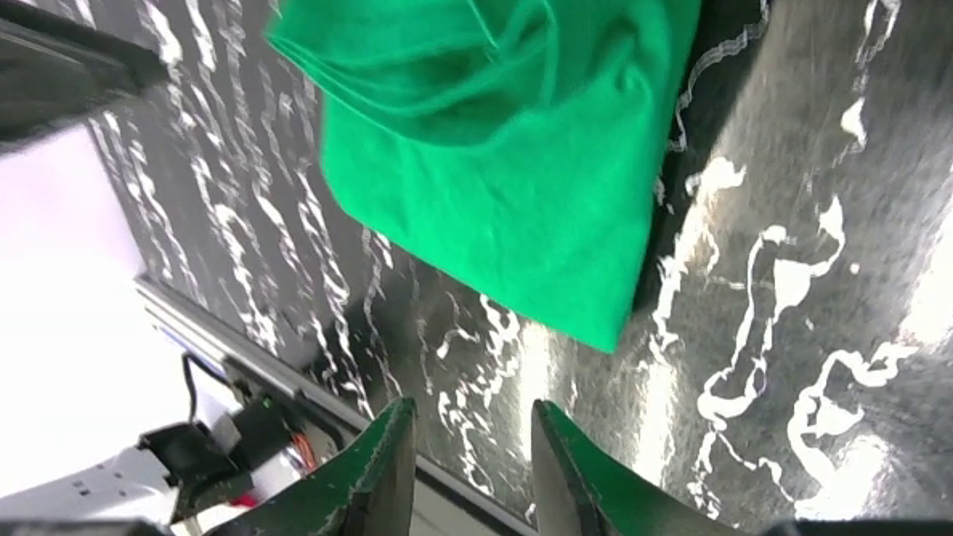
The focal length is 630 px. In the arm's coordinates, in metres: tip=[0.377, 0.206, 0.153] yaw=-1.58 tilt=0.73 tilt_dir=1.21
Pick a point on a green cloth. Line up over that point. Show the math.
Green cloth: at (499, 71)
Spot straight below the gripper: (721, 201)
Gap right in the picture ~ -0.054 m
Gap up in the picture ~ 0.053 m
Picture right, in the arm's axes = (cos(yaw), sin(yaw)) = (cos(-1.58), sin(-1.58)) = (-0.009, -1.000)
Picture up, in the arm's axes = (-sin(yaw), cos(yaw)) = (1.000, -0.009)
Move = gap right * picture right + gap up * picture up = -0.054 * (-0.009, -1.000) + 0.053 * (1.000, -0.009) = (0.053, 0.054) m
New position = tip + move = (0.377, 0.206) + (0.053, 0.054) = (0.430, 0.260) m
Distance to move = sqrt(0.053**2 + 0.054**2) = 0.076 m
Lined up already (within 0.02 m)? 0.076 >= 0.02, so no
